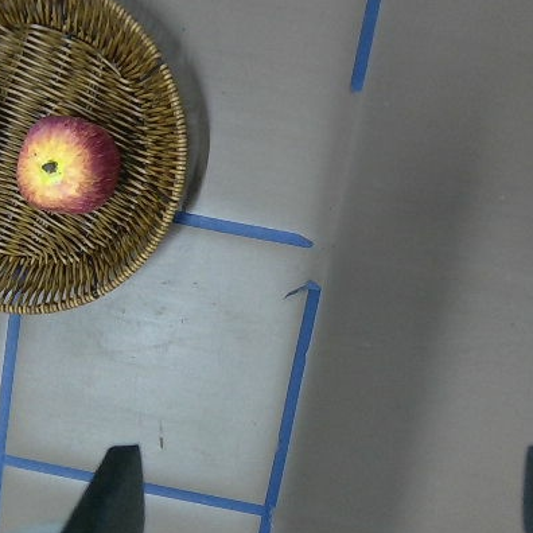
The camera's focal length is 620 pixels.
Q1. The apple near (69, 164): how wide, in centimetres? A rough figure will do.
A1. 7

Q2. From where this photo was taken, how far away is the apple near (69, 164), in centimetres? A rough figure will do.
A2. 42

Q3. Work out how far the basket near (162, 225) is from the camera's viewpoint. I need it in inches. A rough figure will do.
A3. 18

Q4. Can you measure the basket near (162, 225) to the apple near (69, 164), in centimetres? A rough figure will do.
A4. 8

